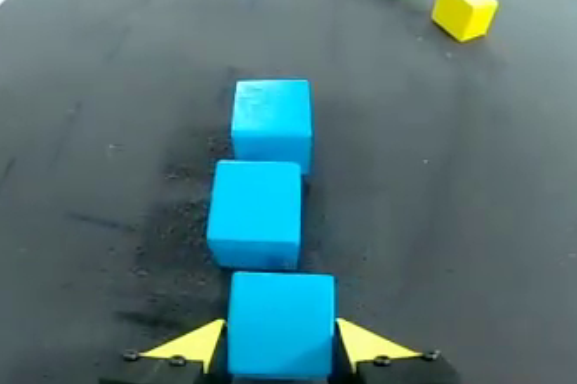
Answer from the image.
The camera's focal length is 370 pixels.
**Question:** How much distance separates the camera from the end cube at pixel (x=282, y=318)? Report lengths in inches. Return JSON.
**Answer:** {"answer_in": 4.0}

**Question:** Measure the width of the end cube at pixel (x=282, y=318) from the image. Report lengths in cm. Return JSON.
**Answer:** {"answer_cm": 3.2}

